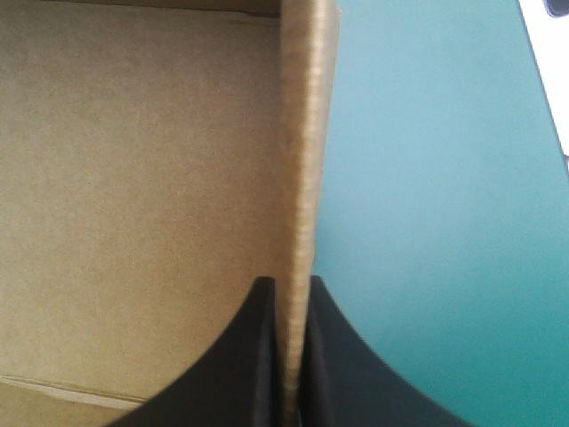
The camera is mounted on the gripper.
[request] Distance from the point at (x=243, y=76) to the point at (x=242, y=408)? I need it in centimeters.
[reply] about 13.4 cm
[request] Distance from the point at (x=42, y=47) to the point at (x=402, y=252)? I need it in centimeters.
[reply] about 22.3 cm
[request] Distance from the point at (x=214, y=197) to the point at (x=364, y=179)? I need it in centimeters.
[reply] about 12.7 cm
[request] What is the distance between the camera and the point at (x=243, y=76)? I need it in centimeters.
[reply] about 17.2 cm
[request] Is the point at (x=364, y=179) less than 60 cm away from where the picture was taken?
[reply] yes
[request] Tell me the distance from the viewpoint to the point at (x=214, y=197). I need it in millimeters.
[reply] about 181 mm
